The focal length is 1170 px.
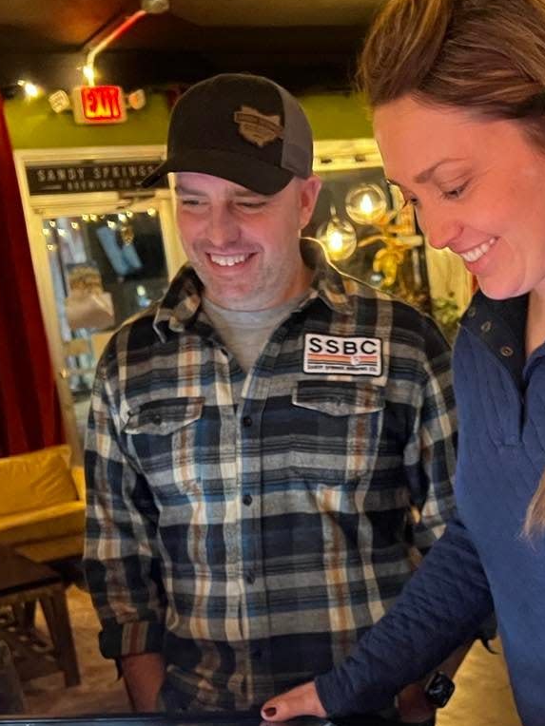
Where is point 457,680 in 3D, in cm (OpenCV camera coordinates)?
(70, 120, 427)

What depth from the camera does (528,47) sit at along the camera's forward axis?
1.03 meters

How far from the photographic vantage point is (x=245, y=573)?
69.4 inches

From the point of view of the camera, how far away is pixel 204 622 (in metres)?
1.79

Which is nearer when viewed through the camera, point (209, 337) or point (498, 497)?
point (498, 497)

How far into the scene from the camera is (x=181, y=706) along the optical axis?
1.82 m

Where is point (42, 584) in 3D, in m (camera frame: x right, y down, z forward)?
(-0.91, 0.88, 4.64)

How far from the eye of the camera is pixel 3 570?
4846mm

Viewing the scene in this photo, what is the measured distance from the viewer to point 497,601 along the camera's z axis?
1.17 metres

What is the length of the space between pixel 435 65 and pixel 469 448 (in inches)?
15.0

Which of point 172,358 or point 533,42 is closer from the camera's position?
point 533,42

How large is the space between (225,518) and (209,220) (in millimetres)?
443

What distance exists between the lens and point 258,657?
5.75 feet

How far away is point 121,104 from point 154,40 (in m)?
0.62

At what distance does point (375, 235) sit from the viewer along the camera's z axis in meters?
8.30

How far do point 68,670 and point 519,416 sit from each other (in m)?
4.04

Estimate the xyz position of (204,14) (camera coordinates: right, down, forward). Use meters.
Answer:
(-0.38, -2.00, 7.12)

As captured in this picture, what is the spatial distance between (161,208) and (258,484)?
6728 millimetres

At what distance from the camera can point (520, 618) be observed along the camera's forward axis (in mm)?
1119

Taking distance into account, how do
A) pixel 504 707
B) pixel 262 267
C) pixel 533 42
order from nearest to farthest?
1. pixel 533 42
2. pixel 262 267
3. pixel 504 707

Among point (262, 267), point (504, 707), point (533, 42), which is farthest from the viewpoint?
point (504, 707)

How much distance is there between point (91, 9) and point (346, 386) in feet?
17.6

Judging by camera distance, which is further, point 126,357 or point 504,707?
point 504,707
